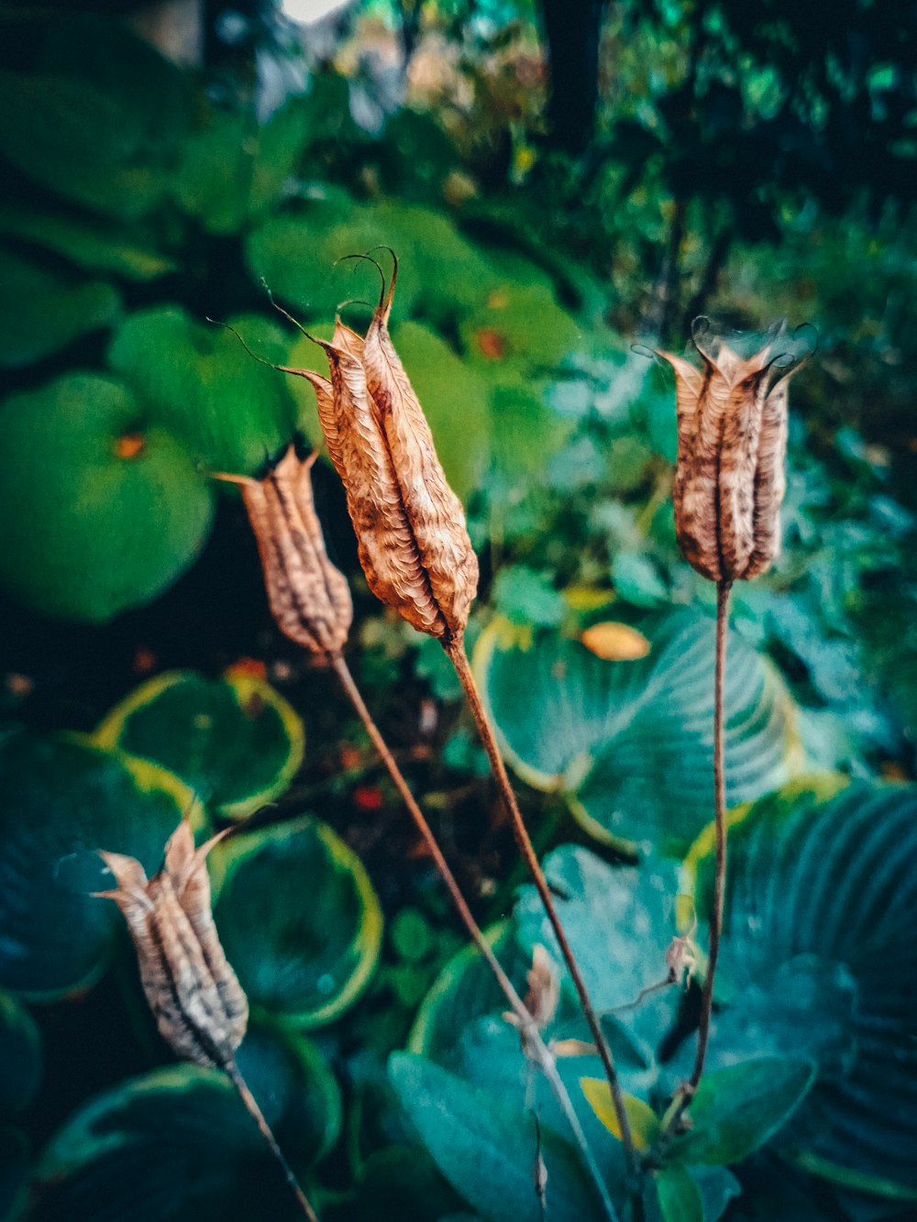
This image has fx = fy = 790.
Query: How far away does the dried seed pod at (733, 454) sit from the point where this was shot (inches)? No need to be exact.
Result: About 3 in
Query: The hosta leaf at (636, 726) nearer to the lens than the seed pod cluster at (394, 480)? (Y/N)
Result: N
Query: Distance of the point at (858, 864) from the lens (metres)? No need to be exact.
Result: About 0.13 m
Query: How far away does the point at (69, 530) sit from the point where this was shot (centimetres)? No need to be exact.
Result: About 15 cm
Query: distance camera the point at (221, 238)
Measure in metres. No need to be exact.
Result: About 0.18 m
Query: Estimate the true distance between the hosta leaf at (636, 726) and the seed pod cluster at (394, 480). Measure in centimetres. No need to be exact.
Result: About 11 cm
